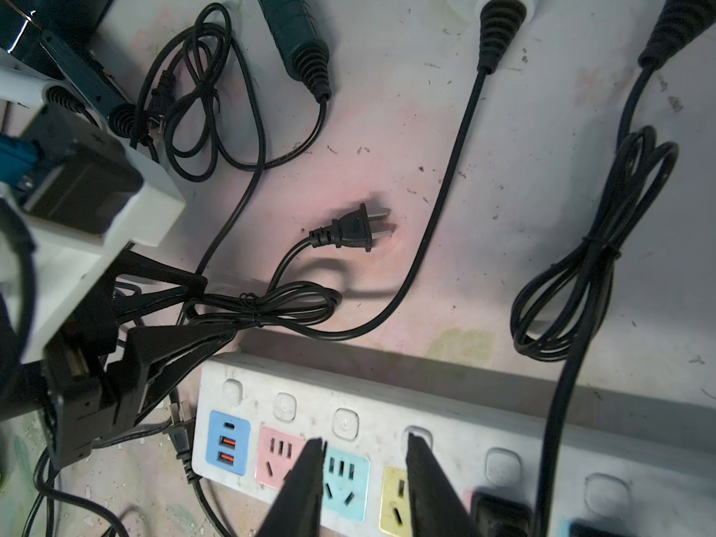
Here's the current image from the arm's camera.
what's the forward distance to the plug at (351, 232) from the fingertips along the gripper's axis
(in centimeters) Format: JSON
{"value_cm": 12.5}

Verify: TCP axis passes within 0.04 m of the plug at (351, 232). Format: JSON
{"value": true}

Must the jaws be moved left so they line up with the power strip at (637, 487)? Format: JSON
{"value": false}

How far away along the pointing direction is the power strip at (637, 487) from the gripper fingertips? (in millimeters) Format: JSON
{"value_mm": 17}

